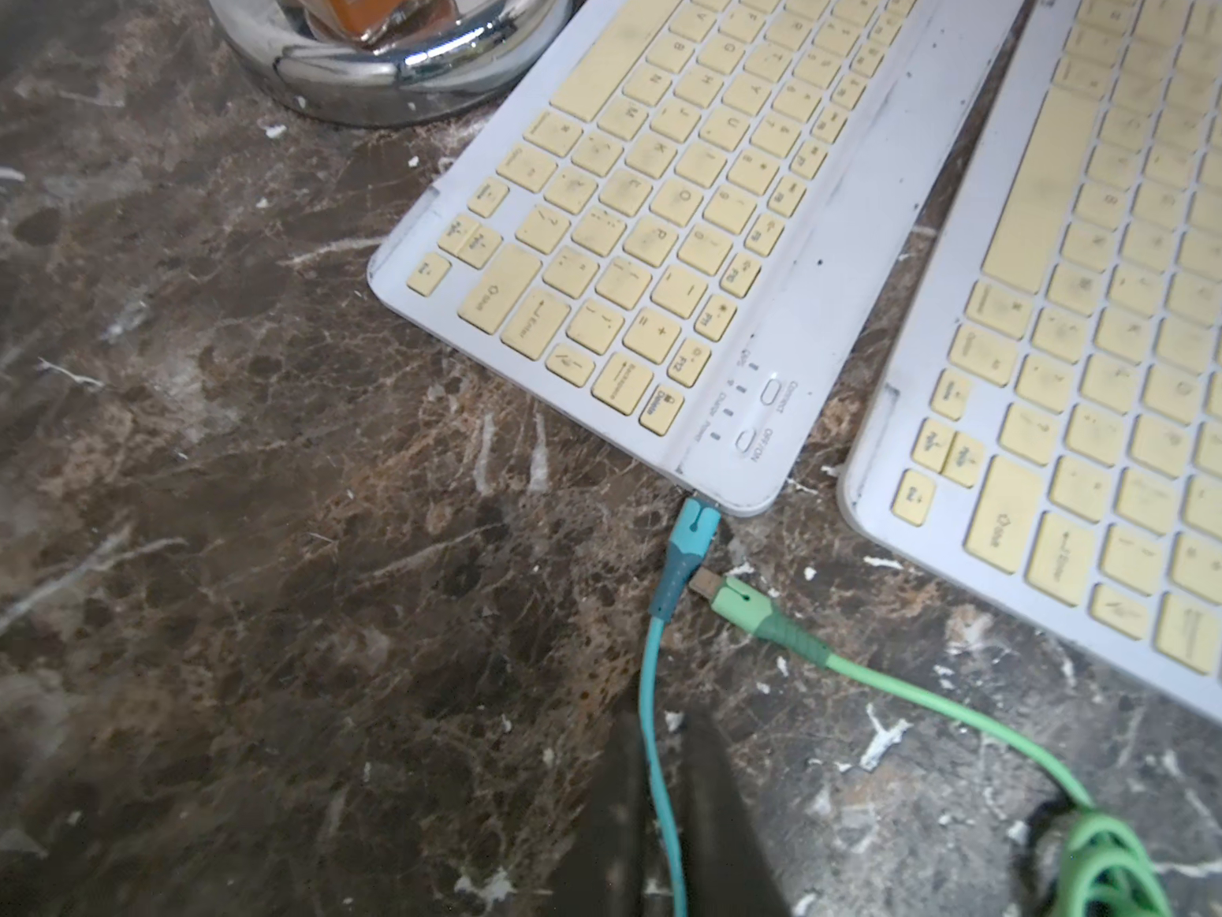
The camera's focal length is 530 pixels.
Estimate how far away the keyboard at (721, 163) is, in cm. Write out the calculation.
Real size ≈ 14.7 cm
Edge pixels: (532, 69), (899, 252)
Size in the image = √((899 − 532)² + (252 − 69)²) = 410 px
Depth = focal length × real size ÷ size in the image = 530 × 14.7 ÷ 410 = 19.0 cm
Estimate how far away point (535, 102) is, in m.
0.195
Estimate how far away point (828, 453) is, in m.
0.159
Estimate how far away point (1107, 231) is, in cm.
17.3
